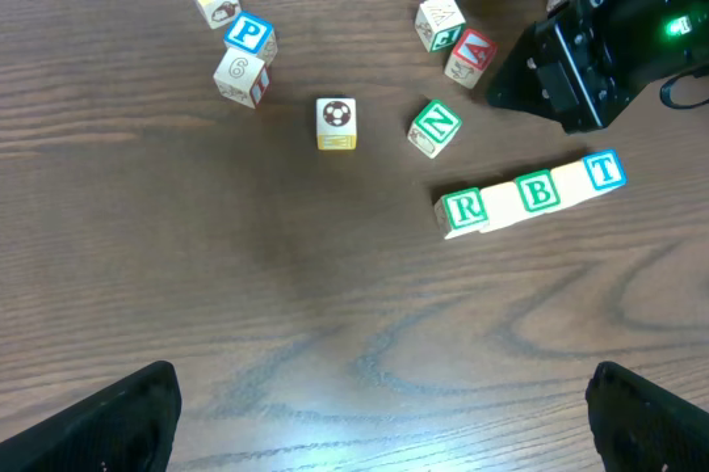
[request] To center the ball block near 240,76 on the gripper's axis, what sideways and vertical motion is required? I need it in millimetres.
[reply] Aligning the claw with the ball block near 240,76 in the gripper's frame takes 106 mm to the left and 39 mm up.
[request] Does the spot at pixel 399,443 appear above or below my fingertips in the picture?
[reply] The spot at pixel 399,443 appears below the fingertips in the picture.
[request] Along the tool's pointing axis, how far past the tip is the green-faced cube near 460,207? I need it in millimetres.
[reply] 227 mm forward.
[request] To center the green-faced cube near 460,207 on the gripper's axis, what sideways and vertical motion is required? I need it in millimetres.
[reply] It's 60 mm to the right and 50 mm down in the gripper's frame.
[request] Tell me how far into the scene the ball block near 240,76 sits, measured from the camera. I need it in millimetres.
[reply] Estimated at 323 mm.
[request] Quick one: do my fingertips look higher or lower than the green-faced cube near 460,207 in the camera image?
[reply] In the camera image, the fingertips appear lower than the green-faced cube near 460,207.
